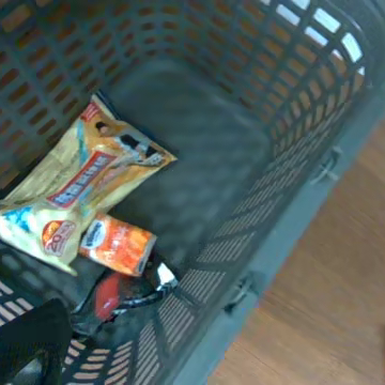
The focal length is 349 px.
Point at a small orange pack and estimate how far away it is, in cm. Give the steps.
Location: (119, 246)
Opposite edges: (85, 233), (148, 257)
Size in the image = sqrt((148 - 85)^2 + (257 - 233)^2) = 67 px
True size: about 7.2 cm
Depth = focal length * true size / size in the image = 349 * 7.2 / 67 = 37.5 cm
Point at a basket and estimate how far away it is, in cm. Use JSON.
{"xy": [349, 160], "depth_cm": 23.4}
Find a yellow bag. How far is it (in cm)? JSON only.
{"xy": [72, 193], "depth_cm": 37.8}
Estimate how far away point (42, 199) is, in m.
0.369
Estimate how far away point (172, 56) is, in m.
0.479
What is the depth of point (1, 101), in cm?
31.6
